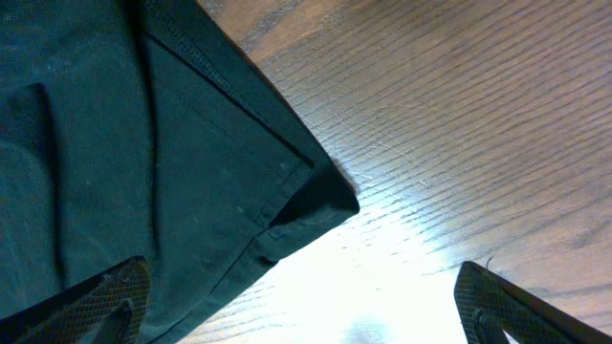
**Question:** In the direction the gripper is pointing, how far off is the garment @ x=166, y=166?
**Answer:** 3.7 inches

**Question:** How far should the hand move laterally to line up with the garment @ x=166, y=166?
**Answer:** left by 3.2 inches

